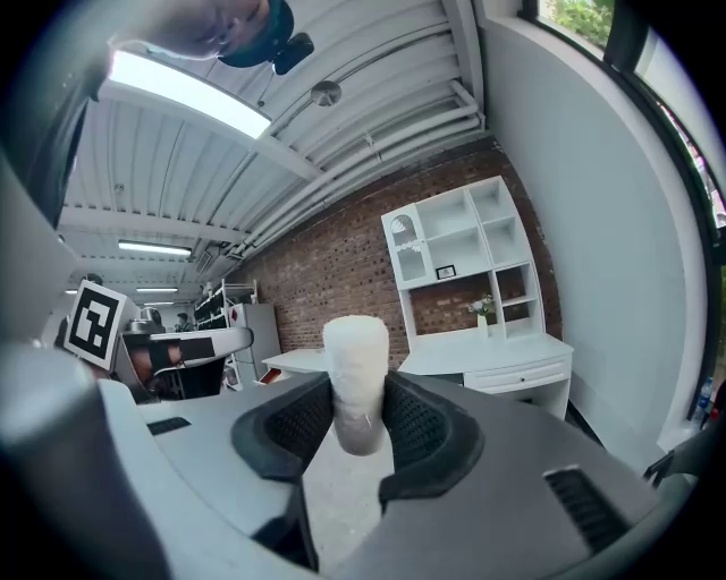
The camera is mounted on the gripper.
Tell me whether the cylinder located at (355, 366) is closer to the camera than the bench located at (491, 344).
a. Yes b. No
a
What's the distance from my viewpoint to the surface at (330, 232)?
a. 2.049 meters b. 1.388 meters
a
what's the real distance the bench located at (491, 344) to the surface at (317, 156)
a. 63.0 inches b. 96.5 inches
b
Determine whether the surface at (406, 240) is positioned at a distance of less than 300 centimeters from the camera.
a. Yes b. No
a
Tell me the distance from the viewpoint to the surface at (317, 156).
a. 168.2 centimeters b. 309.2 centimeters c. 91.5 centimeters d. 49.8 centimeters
a
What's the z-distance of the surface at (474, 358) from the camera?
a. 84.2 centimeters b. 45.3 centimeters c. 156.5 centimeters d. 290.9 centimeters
a
